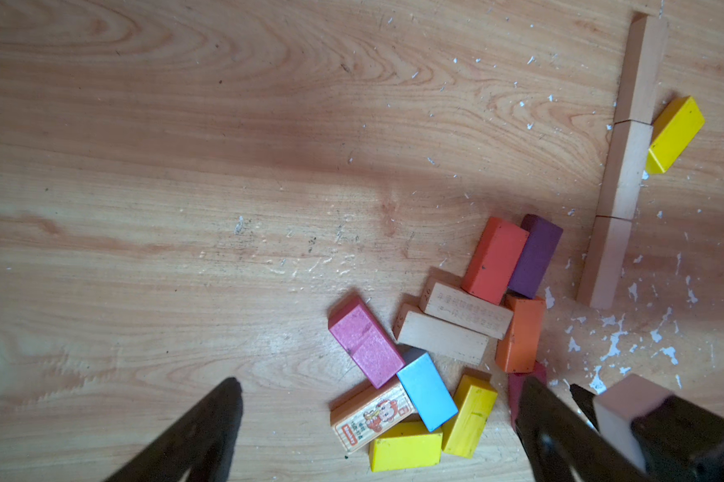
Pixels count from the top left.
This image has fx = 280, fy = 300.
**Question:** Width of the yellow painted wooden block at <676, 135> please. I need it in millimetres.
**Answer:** ~35 millimetres

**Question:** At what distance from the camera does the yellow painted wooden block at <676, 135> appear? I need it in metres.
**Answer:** ~0.243 metres

